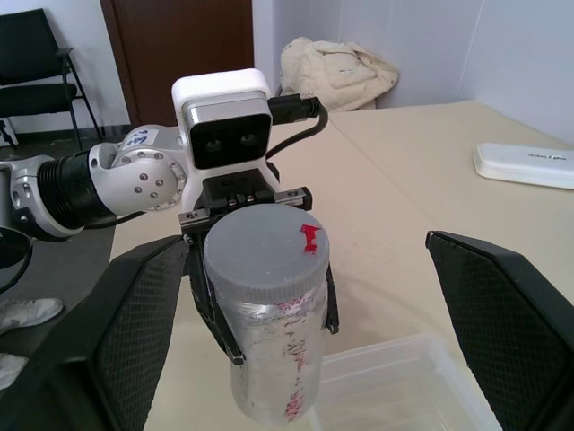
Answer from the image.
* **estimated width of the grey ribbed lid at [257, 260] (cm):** 4.2
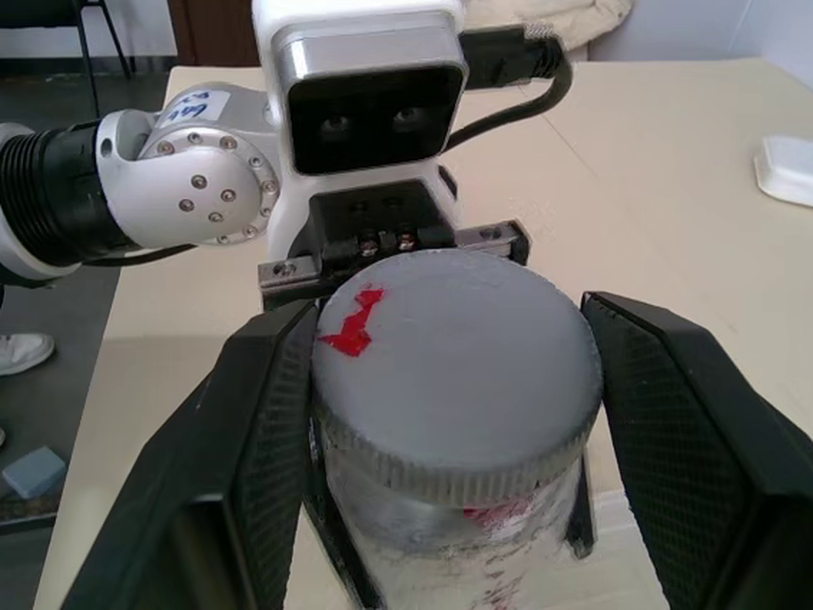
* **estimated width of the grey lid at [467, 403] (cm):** 4.6
